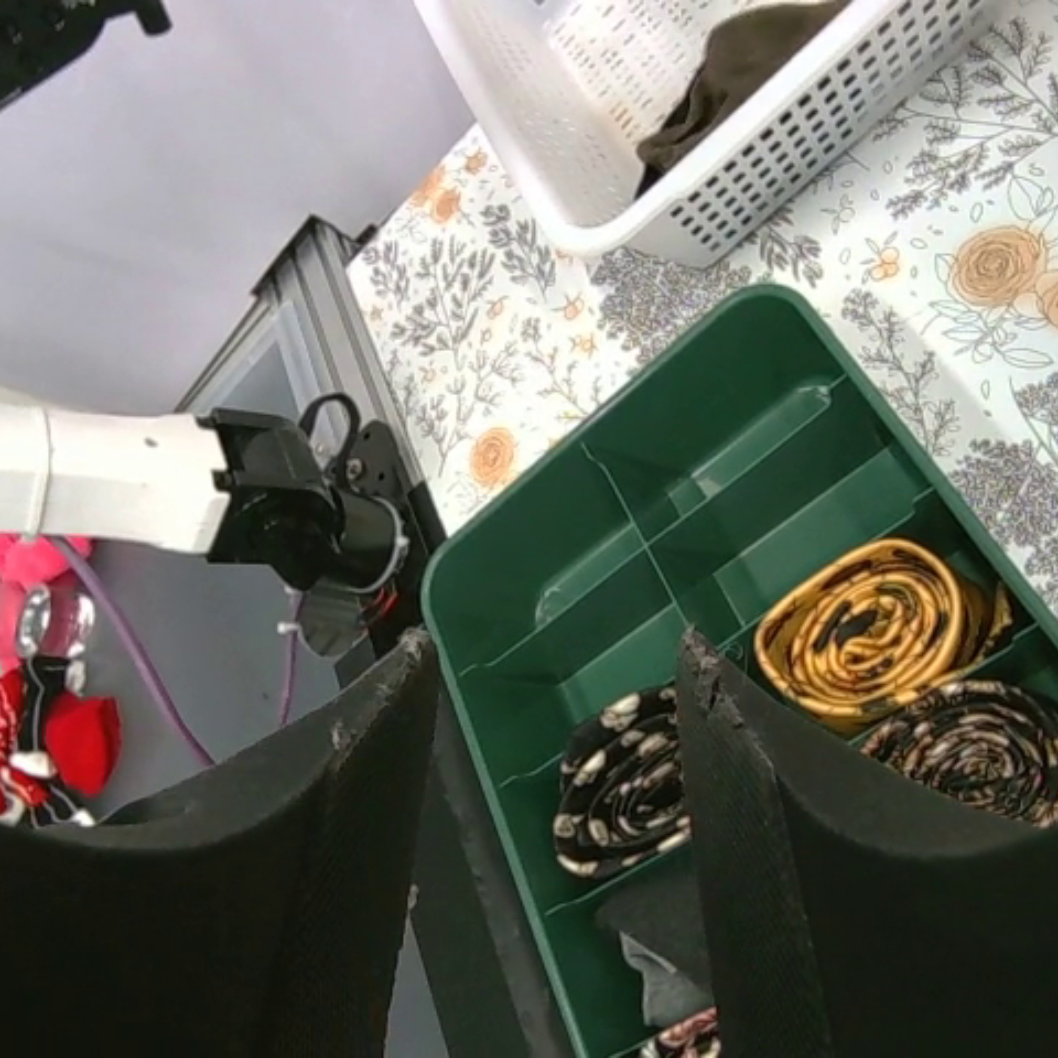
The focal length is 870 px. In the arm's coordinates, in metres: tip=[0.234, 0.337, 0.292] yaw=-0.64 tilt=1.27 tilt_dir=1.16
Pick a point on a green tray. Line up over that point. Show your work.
Green tray: at (735, 501)
Spot straight below the gripper: (902, 744)
Gap right in the image: about -0.065 m
Gap up in the image: about 0.111 m
Image right, in the arm's axes = (cos(yaw), sin(yaw)) = (cos(-0.64), sin(-0.64)) = (0.802, -0.597)
Image up, in the arm's axes = (-sin(yaw), cos(yaw)) = (0.597, 0.802)
Move = gap right * image right + gap up * image up = -0.065 * (0.802, -0.597) + 0.111 * (0.597, 0.802) = (0.014, 0.128) m
Target = tip + move = (0.234, 0.337) + (0.014, 0.128) = (0.248, 0.465) m
Distance to move = sqrt(0.014^2 + 0.128^2) = 0.129 m
Lined up to begin with (within 0.02 m)? 0.129 >= 0.02, so no
